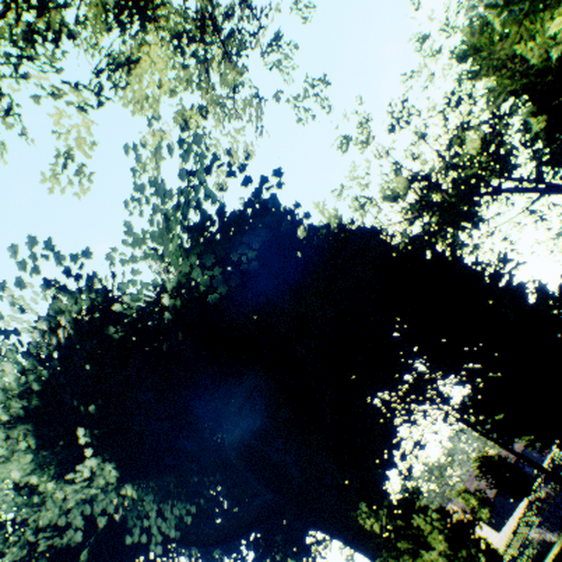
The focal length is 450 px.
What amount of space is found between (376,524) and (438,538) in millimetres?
2254

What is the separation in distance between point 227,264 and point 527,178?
111ft

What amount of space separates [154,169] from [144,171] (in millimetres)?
1643

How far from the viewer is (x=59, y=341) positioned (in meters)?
24.0

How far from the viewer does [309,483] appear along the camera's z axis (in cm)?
2801

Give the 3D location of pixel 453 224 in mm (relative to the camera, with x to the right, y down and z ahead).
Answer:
(14558, -4475, 40699)

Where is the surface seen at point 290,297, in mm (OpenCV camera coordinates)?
(308, 805, 19430)

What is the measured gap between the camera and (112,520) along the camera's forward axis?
66.5 ft

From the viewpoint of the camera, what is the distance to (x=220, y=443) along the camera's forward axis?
27508mm

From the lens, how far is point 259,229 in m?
18.4

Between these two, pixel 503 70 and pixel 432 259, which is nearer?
pixel 503 70

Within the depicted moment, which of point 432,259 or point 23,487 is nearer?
point 23,487

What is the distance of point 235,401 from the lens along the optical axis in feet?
81.1

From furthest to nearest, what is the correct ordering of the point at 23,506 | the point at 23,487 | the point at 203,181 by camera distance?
1. the point at 23,487
2. the point at 23,506
3. the point at 203,181

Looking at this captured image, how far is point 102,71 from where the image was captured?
6282 mm

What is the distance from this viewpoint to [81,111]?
6117 mm

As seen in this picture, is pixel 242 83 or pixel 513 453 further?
pixel 513 453

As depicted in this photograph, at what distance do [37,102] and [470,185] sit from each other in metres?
35.2

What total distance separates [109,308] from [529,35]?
21991mm

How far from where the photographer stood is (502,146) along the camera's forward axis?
1645 inches

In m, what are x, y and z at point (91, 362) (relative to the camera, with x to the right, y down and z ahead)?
(-10.01, 4.34, 22.43)

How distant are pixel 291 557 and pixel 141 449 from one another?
1911cm

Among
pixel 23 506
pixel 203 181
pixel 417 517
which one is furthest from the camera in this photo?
pixel 23 506
